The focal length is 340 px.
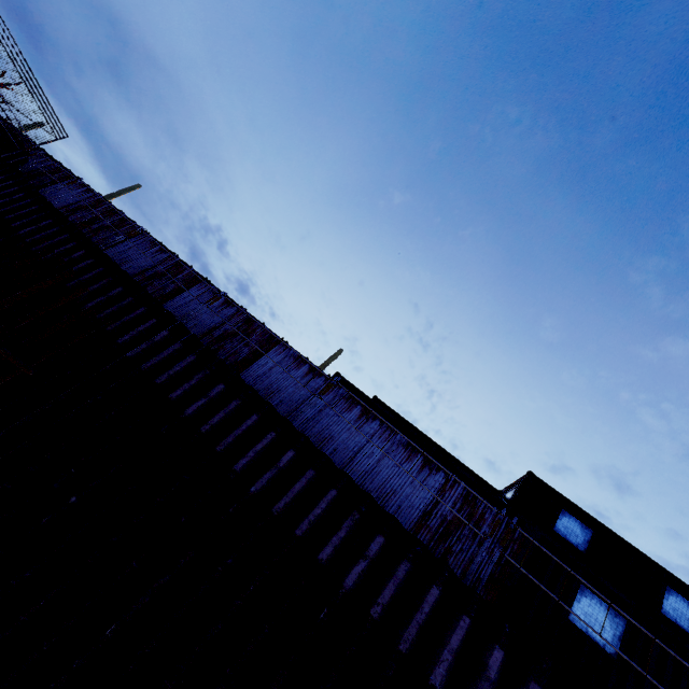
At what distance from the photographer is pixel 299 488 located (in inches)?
226

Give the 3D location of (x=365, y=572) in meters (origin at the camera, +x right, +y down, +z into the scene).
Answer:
(0.31, 3.38, 5.11)

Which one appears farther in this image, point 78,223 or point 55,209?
point 78,223

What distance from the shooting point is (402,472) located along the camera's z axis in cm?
840

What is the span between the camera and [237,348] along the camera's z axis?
34.3ft

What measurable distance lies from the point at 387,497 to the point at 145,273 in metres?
10.9

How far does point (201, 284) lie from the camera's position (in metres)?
12.0

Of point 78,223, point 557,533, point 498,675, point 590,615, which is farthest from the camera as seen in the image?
point 78,223

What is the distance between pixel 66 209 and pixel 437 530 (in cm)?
1817

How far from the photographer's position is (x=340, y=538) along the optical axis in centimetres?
531

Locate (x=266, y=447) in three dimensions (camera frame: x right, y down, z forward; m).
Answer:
(-1.40, 1.84, 6.17)

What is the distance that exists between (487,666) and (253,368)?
7.96m

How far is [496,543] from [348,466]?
3.63 m

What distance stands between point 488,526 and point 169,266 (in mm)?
12750

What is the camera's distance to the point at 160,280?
12.1 meters

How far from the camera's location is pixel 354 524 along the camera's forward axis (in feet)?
17.9

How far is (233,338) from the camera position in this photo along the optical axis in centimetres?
1066

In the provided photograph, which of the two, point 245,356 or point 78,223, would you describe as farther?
point 78,223

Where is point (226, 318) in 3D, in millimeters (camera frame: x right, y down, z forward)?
(-3818, -854, 11156)

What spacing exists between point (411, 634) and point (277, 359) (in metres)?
7.22

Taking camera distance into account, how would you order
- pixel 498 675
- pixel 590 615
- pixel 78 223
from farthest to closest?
1. pixel 78 223
2. pixel 590 615
3. pixel 498 675

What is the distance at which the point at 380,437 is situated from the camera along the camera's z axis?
8906 mm

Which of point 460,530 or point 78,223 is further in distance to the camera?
point 78,223
